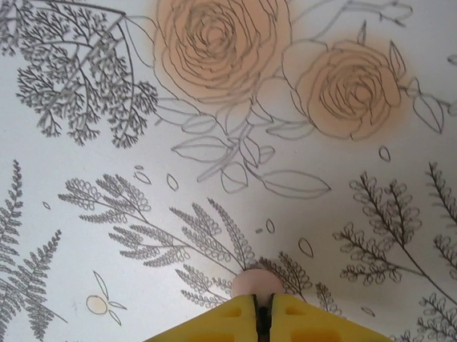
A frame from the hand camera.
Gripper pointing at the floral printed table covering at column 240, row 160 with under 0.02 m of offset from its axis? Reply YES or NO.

NO

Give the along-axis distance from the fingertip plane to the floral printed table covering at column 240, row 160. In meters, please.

Roughly 0.022 m ahead of the tips.

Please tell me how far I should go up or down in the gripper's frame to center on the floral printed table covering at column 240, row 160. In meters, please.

In the gripper frame, the vertical correction needed to align with the floral printed table covering at column 240, row 160 is 0.040 m up.

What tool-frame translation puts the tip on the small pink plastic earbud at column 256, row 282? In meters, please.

0.002 m to the left, 0.003 m up and 0.010 m forward, gripper frame.

